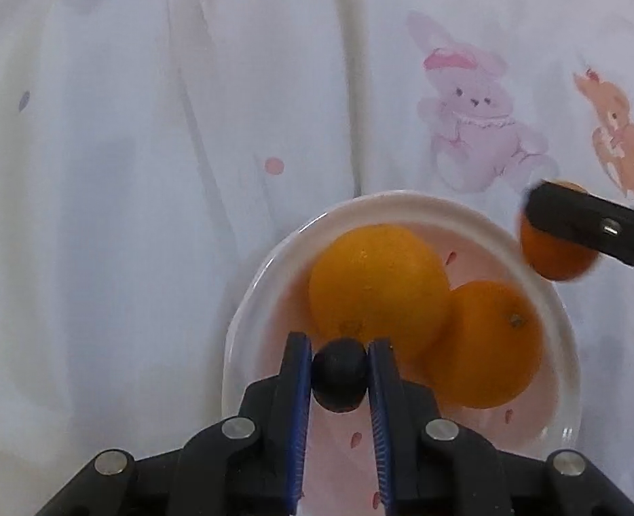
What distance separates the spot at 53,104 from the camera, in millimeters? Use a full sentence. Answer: The spot at 53,104 has a depth from the camera of 160 mm.
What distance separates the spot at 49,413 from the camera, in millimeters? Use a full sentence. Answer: The spot at 49,413 has a depth from the camera of 133 mm.
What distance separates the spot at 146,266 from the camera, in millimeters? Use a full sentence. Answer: The spot at 146,266 has a depth from the camera of 179 mm.
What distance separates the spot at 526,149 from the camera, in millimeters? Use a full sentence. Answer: The spot at 526,149 has a depth from the camera of 267 mm.
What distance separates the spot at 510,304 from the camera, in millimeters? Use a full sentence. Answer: The spot at 510,304 has a depth from the camera of 177 mm.
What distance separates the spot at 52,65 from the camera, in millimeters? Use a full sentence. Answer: The spot at 52,65 has a depth from the camera of 162 mm.
